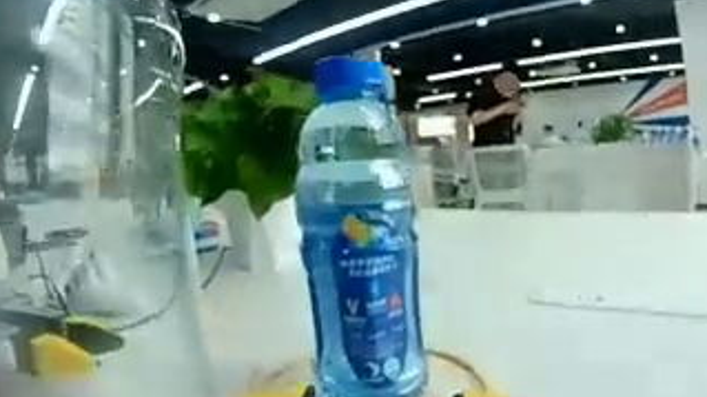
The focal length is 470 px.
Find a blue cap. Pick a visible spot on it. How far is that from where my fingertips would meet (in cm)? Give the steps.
Where the fingertips would meet: at (425, 355), depth ~ 12.8 cm
Blue cap: at (340, 78), depth ~ 25.5 cm
Forward = object depth - fingertip depth = 25.5 - 12.8 = 12.7 cm
Right of the fingertips ~ -3.7 cm
Down from the fingertips ~ -10.2 cm
Straight-line distance = sqrt(forward**2 + right**2 + down**2) = sqrt(12.7**2 + (-3.7)**2 + (-10.2)**2) = 16.7 cm
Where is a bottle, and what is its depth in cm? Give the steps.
Position in the image: (355, 174)
Edge pixels: (302, 242), (415, 233)
Span in pixels = sqrt((415 - 302)**2 + (242 - 233)**2) = 113 px
Actual span ~ 6.1 cm
Depth = focal length * actual span / span in pixels = 470 * 6.1 / 113 = 25.4 cm
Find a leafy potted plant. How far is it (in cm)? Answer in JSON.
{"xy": [612, 129], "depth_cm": 331.4}
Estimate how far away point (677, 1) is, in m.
4.094
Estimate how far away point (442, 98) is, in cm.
545.3
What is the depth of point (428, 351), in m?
0.338
